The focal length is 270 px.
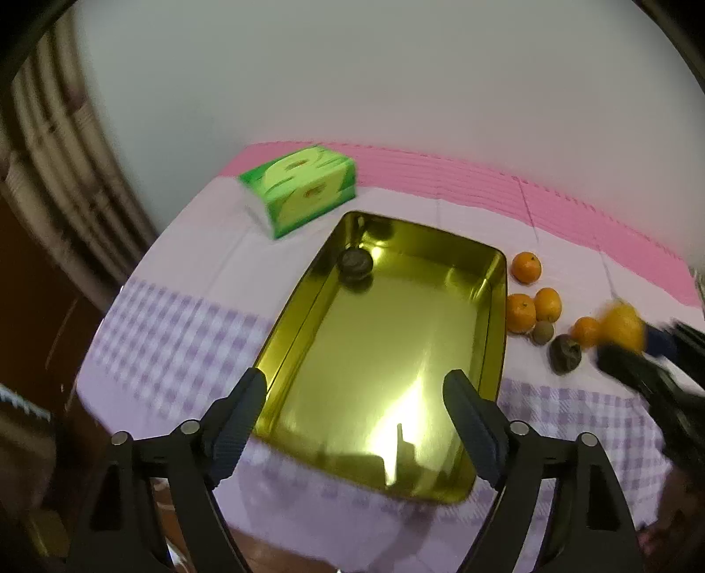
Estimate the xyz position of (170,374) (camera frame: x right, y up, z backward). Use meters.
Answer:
(-0.190, -0.079, -0.227)

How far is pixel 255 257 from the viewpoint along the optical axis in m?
0.309

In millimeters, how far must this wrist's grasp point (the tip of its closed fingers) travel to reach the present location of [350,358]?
109

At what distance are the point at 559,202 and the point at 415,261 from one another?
0.348m

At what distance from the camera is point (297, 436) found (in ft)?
0.657

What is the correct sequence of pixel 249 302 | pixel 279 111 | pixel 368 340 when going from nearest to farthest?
pixel 368 340
pixel 249 302
pixel 279 111

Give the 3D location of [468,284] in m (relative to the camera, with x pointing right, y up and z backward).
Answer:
(0.124, 0.015, -0.277)

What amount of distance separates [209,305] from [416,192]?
31.8cm

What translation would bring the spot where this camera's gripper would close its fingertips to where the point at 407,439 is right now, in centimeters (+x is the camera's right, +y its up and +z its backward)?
(4.4, -8.0, -6.6)

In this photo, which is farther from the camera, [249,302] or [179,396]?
[249,302]

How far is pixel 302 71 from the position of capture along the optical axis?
35.5cm

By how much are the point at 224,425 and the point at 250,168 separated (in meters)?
0.490

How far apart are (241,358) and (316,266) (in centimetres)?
11.2

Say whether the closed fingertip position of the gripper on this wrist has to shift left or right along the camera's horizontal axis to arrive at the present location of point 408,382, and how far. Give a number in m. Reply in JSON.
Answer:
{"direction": "right", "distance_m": 0.047}

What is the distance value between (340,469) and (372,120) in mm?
518

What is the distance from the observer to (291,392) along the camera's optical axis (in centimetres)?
22.1

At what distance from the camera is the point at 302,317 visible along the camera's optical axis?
0.248 meters

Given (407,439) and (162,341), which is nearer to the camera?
(407,439)

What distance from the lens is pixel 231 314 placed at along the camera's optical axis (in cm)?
26.4

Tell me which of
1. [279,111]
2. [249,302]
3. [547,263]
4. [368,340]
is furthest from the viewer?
[279,111]

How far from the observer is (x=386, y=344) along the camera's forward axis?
9.61 inches

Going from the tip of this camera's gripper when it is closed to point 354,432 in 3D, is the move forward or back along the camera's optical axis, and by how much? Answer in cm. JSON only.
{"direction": "forward", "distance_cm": 7.2}

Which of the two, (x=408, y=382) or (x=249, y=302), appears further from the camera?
(x=249, y=302)

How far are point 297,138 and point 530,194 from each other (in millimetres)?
466

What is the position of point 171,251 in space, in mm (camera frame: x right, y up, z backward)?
(-266, 68, -328)

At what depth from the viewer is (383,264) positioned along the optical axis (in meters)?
0.294

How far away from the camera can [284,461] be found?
188 mm
